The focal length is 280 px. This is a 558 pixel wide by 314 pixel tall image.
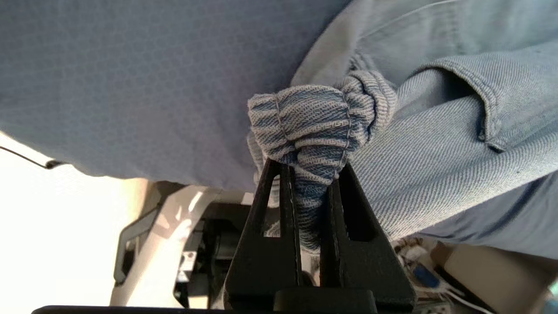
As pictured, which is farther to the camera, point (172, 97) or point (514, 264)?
point (514, 264)

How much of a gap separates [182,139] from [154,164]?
41 millimetres

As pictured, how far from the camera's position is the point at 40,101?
19.9cm

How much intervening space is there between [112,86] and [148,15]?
55 mm

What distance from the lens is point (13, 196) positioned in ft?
2.37

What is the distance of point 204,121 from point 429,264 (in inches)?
61.69

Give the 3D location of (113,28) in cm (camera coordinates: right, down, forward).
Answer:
(-10.7, -8.6, 18.4)

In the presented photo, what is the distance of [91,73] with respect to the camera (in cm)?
19.3

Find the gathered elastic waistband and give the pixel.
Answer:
(318, 126)

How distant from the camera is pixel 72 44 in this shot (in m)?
0.18

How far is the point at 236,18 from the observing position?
7.81 inches

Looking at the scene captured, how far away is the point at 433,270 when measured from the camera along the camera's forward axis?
143.2 cm

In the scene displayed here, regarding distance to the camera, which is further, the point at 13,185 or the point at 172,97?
the point at 13,185

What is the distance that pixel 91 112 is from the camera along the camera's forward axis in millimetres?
211

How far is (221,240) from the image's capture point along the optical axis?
74.8 cm

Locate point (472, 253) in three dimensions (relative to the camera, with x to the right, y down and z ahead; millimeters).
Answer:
(963, 456, 1390)

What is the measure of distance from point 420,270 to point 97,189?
147.9 cm

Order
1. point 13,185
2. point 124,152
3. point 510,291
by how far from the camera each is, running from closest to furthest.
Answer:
point 124,152, point 13,185, point 510,291
